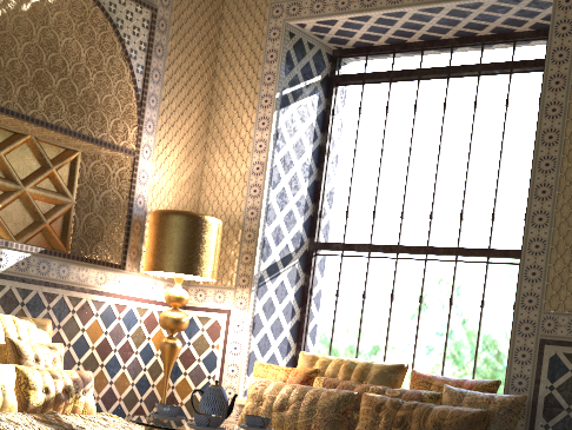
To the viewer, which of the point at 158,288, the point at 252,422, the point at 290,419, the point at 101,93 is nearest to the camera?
the point at 252,422

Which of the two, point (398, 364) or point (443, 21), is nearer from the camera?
point (398, 364)

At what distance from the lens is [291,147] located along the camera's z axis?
11361mm

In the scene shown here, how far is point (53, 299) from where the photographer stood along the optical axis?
9647 millimetres

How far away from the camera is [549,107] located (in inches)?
372

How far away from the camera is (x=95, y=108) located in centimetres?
1007

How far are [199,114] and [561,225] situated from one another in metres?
4.12

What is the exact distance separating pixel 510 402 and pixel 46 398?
12.6 ft

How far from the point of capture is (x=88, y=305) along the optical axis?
10.0 metres

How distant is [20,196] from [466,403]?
4.45 metres

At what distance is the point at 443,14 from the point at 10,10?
413 cm

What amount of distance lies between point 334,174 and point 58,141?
346 centimetres

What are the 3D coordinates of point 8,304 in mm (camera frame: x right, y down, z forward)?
(-2493, 792, 9190)

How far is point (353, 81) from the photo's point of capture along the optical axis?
11813 millimetres

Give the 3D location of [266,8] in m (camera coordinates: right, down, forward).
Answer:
(-0.22, -2.15, 11.37)

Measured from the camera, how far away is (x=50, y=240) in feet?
32.8

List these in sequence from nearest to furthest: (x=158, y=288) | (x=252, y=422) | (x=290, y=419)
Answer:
(x=252, y=422)
(x=290, y=419)
(x=158, y=288)

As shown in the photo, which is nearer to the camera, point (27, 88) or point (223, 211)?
point (27, 88)

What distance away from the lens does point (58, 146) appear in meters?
10.1

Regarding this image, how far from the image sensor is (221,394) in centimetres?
691

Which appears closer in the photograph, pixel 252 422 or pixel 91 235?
pixel 252 422

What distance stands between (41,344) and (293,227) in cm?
348

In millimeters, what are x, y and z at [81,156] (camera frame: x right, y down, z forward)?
(-2015, -584, 10288)
